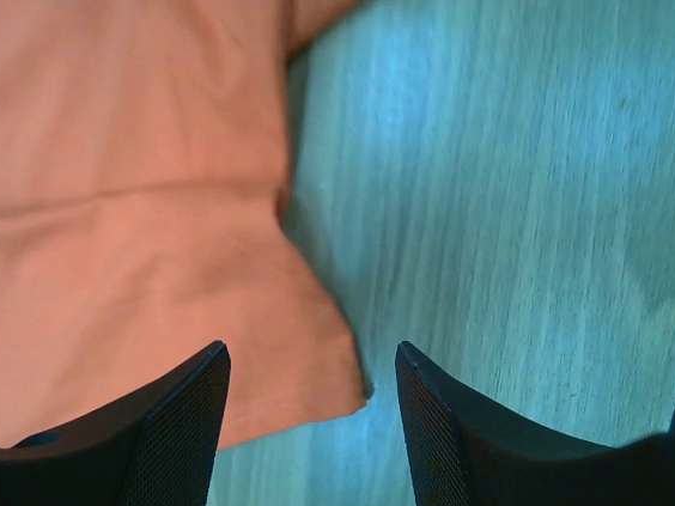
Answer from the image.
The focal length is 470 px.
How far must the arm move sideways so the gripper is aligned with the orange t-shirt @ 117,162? left 9.5 centimetres
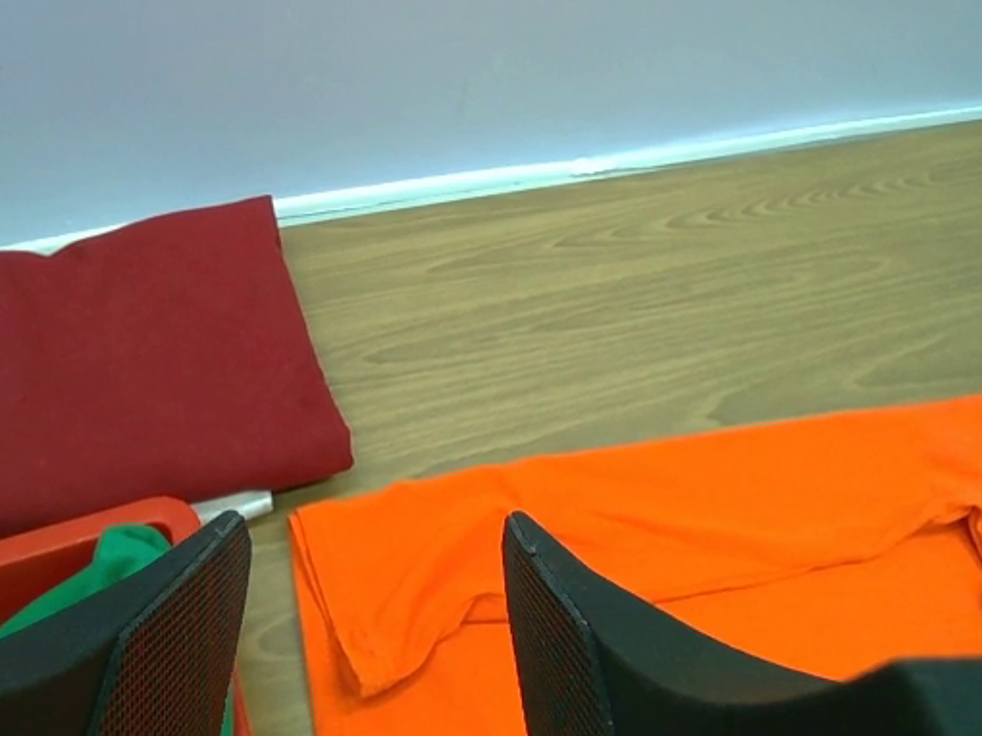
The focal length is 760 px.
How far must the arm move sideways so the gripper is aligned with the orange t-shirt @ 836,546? right 24.5 centimetres
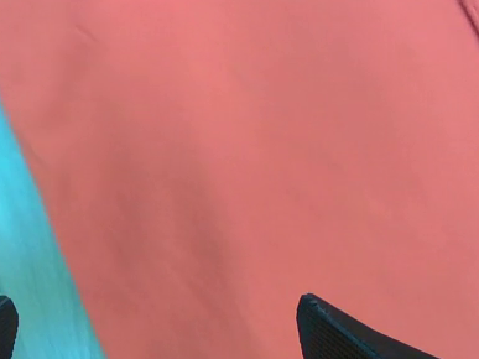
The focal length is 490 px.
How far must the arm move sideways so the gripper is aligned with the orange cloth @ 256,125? right 5.0 centimetres
